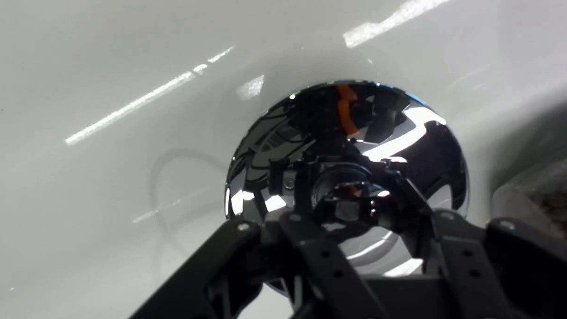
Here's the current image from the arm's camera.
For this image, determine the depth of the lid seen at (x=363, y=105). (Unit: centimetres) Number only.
17.5

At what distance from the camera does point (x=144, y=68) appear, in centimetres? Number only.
24.1

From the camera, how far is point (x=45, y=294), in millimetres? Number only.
337

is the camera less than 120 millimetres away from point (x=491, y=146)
no

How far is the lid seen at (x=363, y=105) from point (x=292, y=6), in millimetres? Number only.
90

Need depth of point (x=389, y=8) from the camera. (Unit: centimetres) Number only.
21.6

